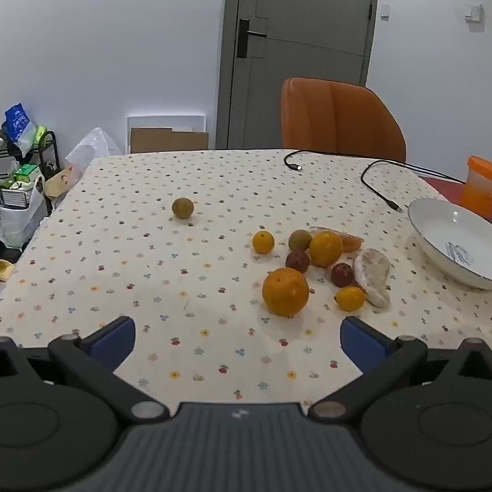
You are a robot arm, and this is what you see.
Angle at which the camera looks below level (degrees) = 36
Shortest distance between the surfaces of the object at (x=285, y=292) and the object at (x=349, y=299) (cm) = 3.5
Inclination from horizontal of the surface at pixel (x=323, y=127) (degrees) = 72
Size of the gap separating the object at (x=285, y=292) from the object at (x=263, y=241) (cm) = 6.6
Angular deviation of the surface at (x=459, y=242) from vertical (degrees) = 85
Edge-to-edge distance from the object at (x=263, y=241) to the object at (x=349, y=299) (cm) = 9.1
